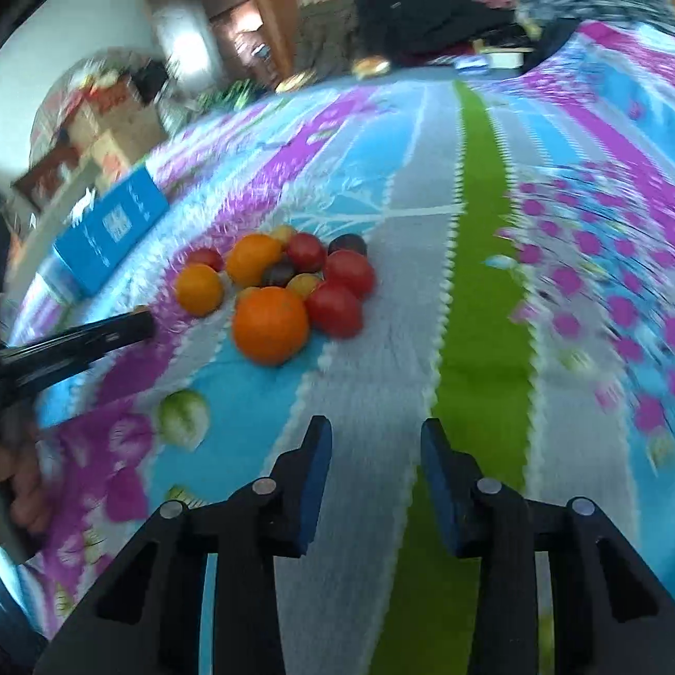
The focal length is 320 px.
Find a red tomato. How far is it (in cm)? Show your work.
Location: (334, 310)
Opposite edges: (313, 291), (358, 332)
Apparent size = √((358 - 313)² + (332 - 291)²) = 61 px
Actual size ≈ 3.2 cm
Depth = focal length × actual size / apparent size = 320 × 3.2 / 61 = 16.8 cm
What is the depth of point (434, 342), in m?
0.154
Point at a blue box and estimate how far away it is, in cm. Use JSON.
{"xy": [109, 240], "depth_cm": 26.8}
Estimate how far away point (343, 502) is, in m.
0.118
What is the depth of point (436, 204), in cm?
22.6
